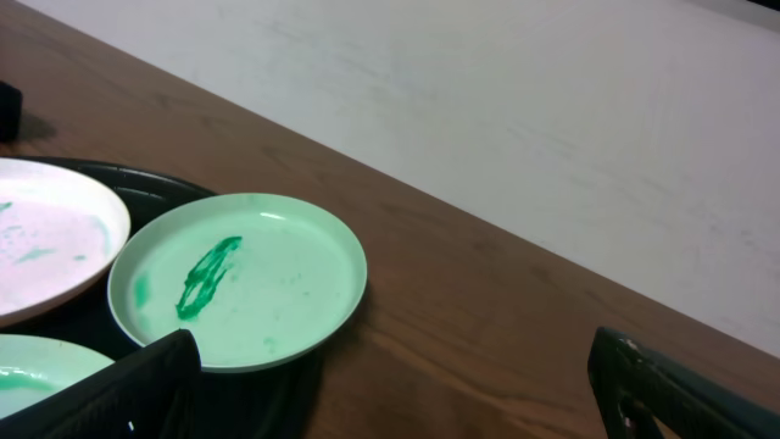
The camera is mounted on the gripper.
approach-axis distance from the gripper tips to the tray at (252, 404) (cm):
10.8
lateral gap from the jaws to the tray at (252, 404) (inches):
3.4 to the left
